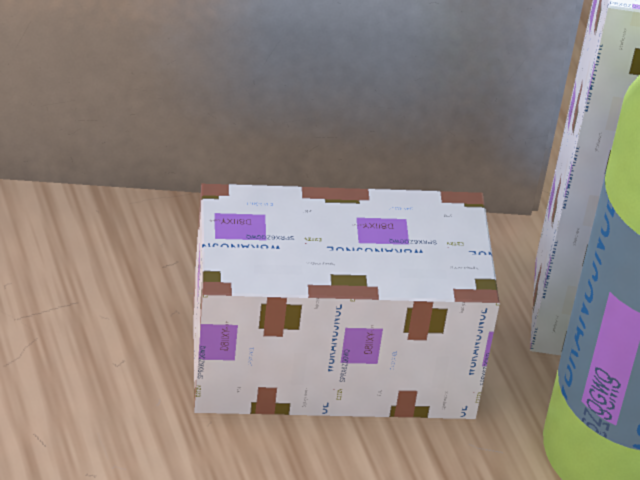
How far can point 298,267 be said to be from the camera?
2.902 ft

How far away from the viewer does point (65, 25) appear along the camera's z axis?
3.124 feet

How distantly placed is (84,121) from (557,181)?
22.2cm

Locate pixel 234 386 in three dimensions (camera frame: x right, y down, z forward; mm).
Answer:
(-36, 63, 908)

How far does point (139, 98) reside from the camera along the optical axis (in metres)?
0.98

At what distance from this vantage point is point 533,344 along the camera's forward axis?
96.0 cm

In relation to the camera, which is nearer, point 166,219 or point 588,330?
point 588,330

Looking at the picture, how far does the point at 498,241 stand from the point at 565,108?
11.0 cm

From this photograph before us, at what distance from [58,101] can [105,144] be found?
1.30 inches

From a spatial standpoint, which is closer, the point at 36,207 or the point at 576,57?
the point at 36,207

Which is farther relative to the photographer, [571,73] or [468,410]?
[571,73]

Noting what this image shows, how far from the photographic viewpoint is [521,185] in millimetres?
1017

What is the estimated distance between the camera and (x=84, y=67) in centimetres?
96.9

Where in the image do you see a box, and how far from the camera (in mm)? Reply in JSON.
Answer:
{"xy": [342, 302], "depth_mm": 876}

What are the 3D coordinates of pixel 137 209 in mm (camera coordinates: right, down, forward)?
(-87, -14, 1009)

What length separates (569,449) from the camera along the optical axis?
89.8 cm

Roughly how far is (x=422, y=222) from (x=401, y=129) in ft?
0.31

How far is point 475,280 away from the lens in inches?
34.97
